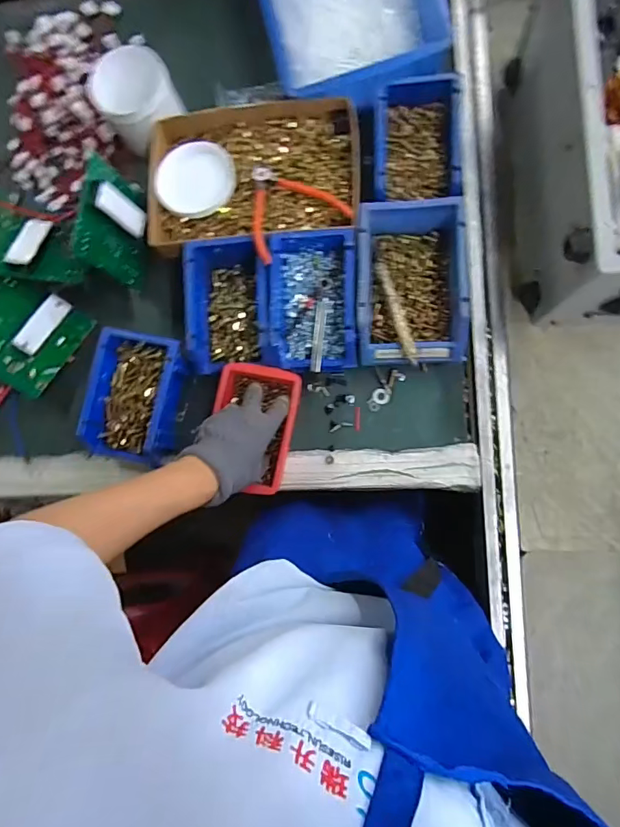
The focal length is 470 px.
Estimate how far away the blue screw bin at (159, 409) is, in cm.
59.6
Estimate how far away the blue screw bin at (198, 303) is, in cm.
59.4
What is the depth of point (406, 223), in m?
0.528
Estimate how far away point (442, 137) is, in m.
0.552
